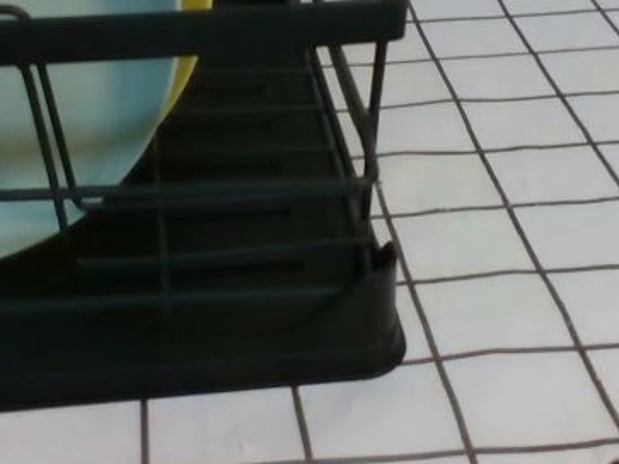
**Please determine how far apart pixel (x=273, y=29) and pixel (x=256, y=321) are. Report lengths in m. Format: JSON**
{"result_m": 0.119}

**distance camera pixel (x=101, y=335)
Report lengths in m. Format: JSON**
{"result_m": 0.351}

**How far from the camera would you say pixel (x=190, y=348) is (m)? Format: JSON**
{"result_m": 0.357}

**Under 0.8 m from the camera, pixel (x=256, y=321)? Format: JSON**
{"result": true}

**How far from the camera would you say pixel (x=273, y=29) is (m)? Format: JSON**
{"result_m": 0.281}

